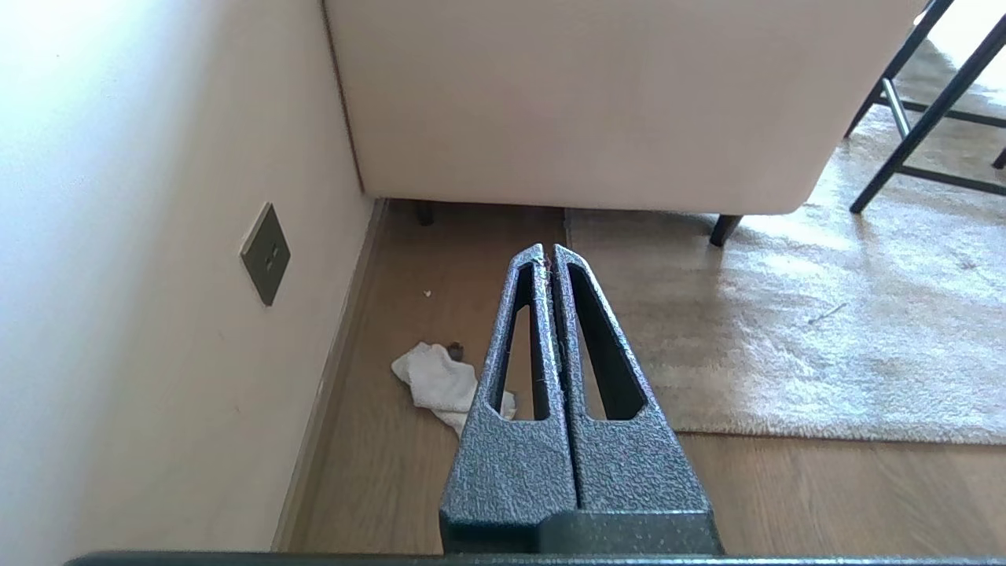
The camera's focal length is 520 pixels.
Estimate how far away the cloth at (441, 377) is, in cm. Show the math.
Real size ~ 9.6 cm
Endpoints: (420, 407), (453, 361)
Size in pixels = sqrt((453 - 420)**2 + (407 - 361)**2) = 57 px
Depth = focal length * real size / size in pixels = 520 * 9.6 / 57 = 87.6 cm
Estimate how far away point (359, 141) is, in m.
0.88
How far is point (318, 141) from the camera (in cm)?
72.6
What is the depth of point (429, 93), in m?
0.81
